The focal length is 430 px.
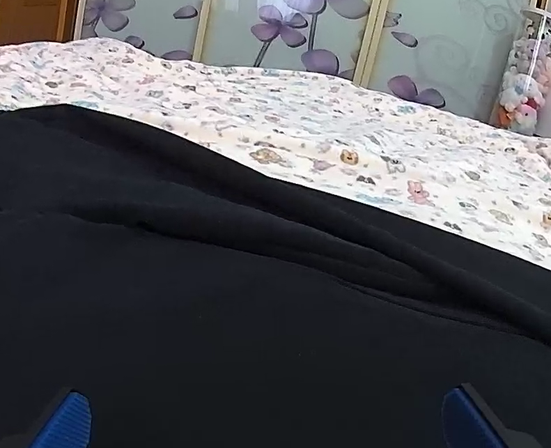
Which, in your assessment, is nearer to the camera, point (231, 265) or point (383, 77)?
point (231, 265)

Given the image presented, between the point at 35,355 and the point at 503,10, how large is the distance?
252.1 cm

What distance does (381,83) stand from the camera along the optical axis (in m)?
2.118

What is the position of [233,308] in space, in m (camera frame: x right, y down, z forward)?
(-0.021, 0.042, 0.210)

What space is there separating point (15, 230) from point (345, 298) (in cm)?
20.2

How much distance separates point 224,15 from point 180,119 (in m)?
1.737

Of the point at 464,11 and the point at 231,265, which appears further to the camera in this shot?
the point at 464,11

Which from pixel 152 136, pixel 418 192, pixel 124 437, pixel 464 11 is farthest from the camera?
pixel 464 11

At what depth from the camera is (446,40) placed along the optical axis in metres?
1.994

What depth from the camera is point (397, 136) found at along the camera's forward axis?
32.82 inches

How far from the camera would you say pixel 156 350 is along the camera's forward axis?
172 millimetres

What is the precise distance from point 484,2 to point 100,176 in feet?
7.640

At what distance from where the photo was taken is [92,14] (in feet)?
6.613

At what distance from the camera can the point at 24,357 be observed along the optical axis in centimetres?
14.7

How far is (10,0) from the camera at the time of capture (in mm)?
2404

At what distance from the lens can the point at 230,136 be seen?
548 millimetres

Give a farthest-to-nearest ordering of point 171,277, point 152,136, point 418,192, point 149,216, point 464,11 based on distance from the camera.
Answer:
point 464,11 > point 418,192 > point 152,136 > point 149,216 > point 171,277

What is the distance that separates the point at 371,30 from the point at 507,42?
2.551 feet

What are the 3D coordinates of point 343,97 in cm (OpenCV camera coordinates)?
(18.5, -34.8, 112.3)

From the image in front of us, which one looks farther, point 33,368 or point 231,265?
point 231,265

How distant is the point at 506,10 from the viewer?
1886 mm

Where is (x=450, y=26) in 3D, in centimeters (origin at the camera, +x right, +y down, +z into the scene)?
(91.6, -106.5, 196.3)

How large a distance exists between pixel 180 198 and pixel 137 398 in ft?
0.556
